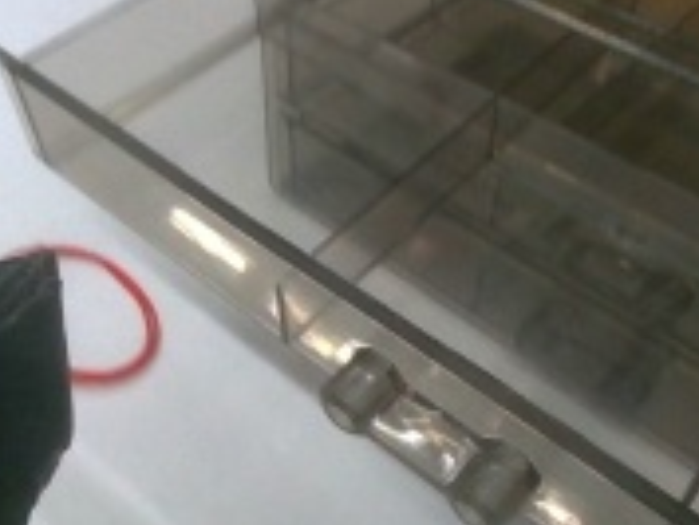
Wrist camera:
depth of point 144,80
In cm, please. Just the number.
19.3

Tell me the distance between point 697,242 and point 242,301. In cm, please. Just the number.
9.4

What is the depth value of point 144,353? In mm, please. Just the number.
240

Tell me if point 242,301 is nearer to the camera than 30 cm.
Yep.

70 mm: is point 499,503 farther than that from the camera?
Yep.

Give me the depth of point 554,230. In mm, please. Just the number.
202

